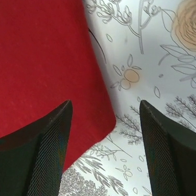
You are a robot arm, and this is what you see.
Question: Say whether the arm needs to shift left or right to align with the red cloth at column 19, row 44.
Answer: left

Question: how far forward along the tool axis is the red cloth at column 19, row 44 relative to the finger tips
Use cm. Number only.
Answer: 7.5

